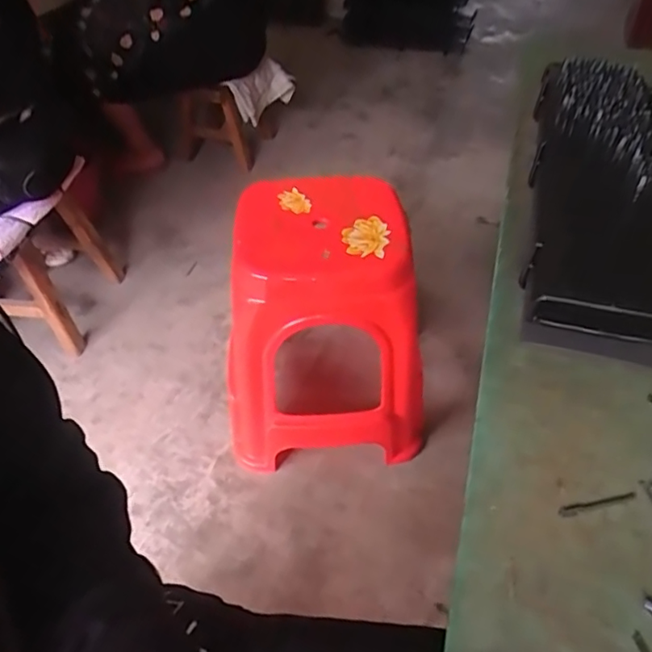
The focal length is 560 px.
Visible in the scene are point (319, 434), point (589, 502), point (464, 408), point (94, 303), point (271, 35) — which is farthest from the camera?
point (271, 35)

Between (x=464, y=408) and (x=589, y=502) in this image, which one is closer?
(x=589, y=502)

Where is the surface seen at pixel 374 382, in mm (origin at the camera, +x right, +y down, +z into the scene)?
(110, 131, 1294)

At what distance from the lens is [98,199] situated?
1778mm

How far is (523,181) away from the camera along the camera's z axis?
2.717 feet

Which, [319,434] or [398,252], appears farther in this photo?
[319,434]

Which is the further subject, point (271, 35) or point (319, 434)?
point (271, 35)

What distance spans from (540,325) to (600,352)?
6.4cm

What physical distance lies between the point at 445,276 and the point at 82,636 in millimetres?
1456

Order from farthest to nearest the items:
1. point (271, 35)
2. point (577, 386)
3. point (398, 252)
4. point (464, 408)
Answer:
1. point (271, 35)
2. point (464, 408)
3. point (398, 252)
4. point (577, 386)

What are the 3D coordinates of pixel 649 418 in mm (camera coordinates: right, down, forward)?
(301, 86, 524)

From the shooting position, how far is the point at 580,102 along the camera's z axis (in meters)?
0.83

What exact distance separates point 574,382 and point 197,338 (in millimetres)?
1056

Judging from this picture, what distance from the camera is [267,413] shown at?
108.1 centimetres

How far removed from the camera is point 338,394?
4.395ft

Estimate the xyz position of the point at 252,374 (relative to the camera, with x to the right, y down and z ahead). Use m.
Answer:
(-0.136, 0.089, 1.038)

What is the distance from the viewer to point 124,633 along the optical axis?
0.27m

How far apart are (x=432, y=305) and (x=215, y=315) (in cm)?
60.5

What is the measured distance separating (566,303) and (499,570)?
0.26m

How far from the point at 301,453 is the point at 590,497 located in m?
0.79

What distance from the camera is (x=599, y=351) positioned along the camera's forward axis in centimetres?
55.7

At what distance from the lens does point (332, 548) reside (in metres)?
1.06

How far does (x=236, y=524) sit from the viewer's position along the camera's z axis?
109.6 cm
